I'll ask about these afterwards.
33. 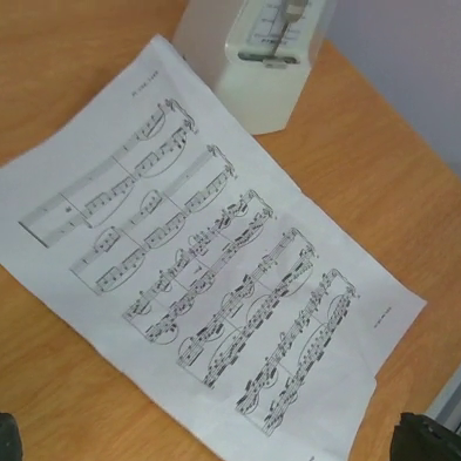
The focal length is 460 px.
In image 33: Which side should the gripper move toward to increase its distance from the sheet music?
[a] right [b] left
a
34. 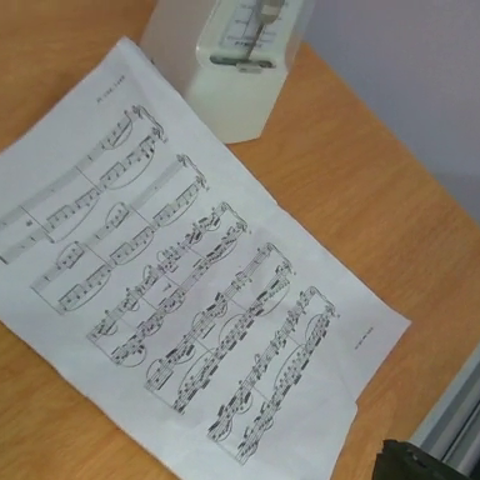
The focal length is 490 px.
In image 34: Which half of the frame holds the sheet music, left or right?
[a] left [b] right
a
